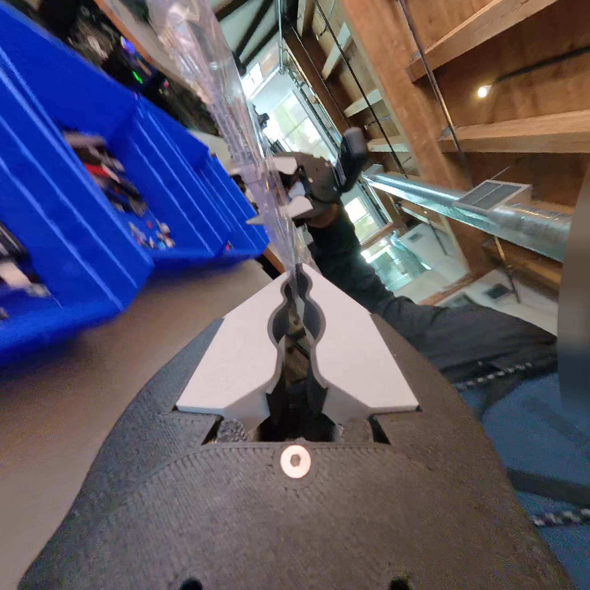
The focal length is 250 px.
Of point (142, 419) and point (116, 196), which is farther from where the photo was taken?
point (116, 196)

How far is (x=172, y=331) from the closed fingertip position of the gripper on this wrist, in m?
0.24

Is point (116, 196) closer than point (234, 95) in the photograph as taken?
No

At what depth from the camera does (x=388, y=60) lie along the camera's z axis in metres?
3.82

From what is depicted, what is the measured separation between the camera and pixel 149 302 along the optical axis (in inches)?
12.61

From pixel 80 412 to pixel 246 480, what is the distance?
0.23 metres

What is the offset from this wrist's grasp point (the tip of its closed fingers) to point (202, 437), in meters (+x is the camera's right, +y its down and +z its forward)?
(-0.022, 0.050, -0.094)

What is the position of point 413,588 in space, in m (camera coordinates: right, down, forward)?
(0.018, 0.043, 0.037)

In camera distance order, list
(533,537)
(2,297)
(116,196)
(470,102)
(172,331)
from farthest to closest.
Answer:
(470,102) → (116,196) → (172,331) → (2,297) → (533,537)

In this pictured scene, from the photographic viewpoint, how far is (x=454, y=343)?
41.7 cm

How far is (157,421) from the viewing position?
0.201ft

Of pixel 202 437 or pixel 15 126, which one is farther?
pixel 15 126

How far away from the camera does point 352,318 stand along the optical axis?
94 mm

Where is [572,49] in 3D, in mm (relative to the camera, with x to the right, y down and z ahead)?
(2447, -2165, 2181)

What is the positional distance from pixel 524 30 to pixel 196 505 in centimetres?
420.1

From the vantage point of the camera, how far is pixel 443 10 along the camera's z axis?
3036 millimetres

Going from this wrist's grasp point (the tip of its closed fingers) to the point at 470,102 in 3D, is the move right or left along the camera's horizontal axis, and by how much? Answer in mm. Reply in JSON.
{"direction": "right", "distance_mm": 2496}

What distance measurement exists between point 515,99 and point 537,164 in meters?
0.86

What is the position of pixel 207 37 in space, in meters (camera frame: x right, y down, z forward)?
(-0.029, -0.087, 0.083)

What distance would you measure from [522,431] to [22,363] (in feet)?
1.60

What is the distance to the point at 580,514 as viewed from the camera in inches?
8.54

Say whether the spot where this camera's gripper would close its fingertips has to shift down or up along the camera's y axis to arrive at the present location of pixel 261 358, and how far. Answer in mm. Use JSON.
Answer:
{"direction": "down", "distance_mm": 36}

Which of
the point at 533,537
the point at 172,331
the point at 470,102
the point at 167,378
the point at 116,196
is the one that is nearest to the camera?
the point at 533,537

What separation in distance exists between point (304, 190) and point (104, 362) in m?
0.34

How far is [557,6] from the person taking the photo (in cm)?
210.1

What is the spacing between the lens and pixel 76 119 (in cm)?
37.9

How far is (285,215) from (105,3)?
1.76m
